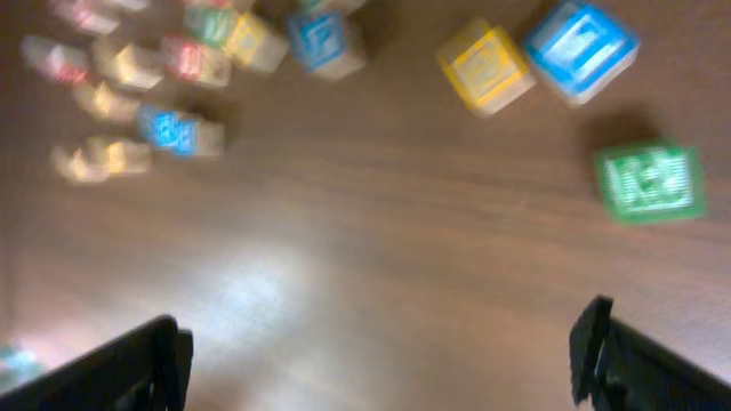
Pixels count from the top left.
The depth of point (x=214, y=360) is 40 centimeters.
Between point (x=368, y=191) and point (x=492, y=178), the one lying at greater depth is point (x=368, y=191).
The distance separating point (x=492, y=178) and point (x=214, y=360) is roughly 35 centimeters.
